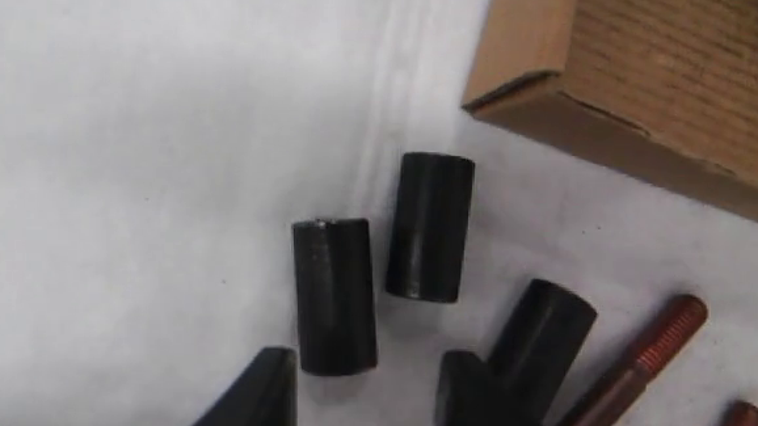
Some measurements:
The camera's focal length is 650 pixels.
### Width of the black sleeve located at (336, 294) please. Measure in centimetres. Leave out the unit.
1.7

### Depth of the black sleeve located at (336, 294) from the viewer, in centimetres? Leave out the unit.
14.1

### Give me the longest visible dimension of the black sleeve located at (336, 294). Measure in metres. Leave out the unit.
0.034

